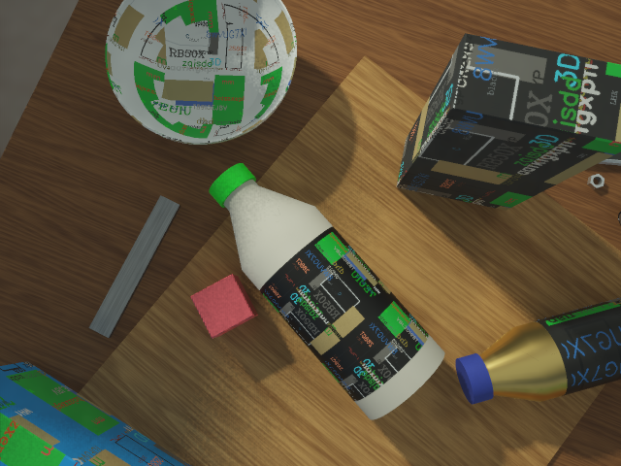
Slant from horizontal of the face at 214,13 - 49°
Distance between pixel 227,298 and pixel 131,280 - 8.0 centimeters
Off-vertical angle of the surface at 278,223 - 62°
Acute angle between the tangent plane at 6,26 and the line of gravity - 0°
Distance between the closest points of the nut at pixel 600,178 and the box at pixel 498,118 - 5.6 centimeters
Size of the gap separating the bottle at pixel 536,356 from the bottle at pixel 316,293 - 1.3 centimeters
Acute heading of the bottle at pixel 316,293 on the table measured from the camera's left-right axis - 49°
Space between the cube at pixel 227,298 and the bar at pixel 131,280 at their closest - 4.3 centimeters
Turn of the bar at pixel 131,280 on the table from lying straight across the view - 64°
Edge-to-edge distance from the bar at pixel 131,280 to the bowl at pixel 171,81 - 4.6 centimeters
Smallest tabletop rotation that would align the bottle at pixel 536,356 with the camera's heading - 75°
